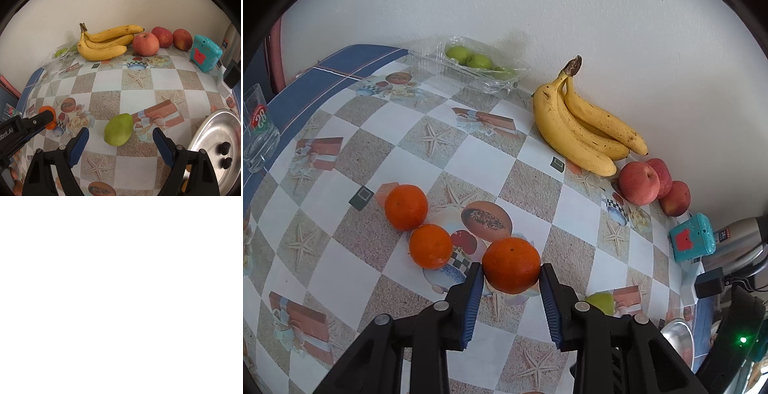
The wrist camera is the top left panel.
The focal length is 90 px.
Input: Need the closer of the spot at pixel [128, 66] and the pear at [118, 129] to the camera.
Output: pear at [118, 129]
Input: Let me know the depth of the spot at pixel [173, 126]. Report lengths in cm. Leave out the unit.
Output: 13.3
Input: Seen from the camera, which is farther off, the spot at pixel [166, 174] or the spot at pixel [55, 141]?
Output: spot at pixel [55, 141]
Input: ok so the spot at pixel [123, 137] and the spot at pixel [79, 57], which one is further away from the camera in this shot
Output: spot at pixel [79, 57]
